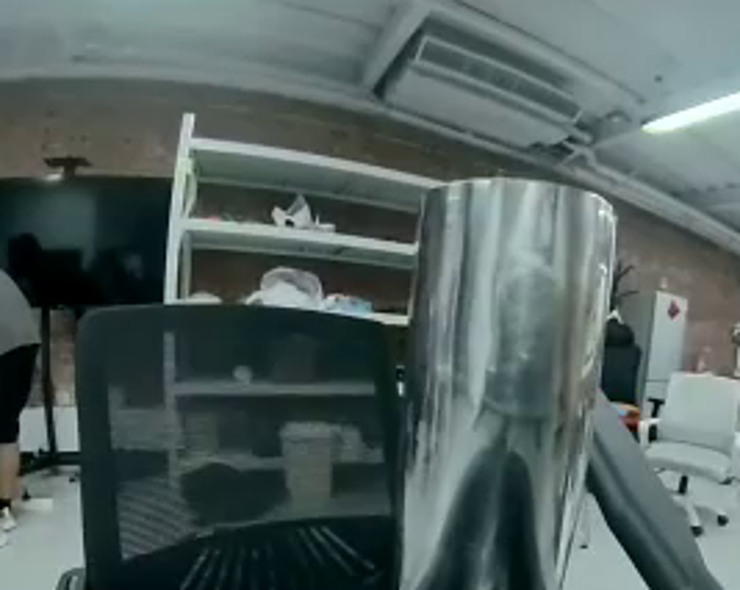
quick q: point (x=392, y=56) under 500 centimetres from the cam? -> yes
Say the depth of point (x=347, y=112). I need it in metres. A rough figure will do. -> 3.31 metres
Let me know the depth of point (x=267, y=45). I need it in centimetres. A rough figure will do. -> 306 centimetres
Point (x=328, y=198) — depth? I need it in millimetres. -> 3177 millimetres
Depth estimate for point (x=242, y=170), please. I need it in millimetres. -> 2717 millimetres
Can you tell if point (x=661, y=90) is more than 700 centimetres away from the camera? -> no
